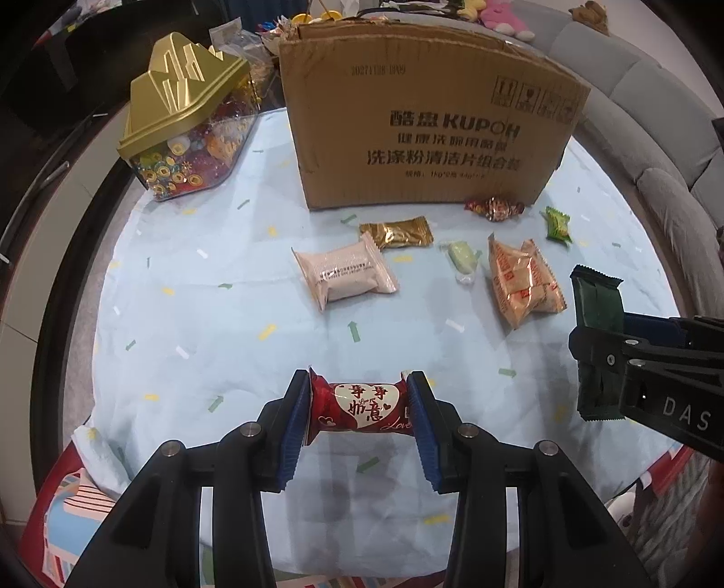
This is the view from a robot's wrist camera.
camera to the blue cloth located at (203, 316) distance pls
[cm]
19.7 centimeters.
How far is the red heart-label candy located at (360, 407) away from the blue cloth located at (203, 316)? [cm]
15.8 centimeters.
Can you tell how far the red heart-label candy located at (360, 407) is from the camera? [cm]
10.4 centimeters.
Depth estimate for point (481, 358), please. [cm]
17.9 centimeters.
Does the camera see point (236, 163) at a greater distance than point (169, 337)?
Yes.
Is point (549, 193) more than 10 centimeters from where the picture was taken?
Yes.
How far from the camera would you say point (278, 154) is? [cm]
28.0 centimeters.
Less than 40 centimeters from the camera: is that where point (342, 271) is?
Yes.
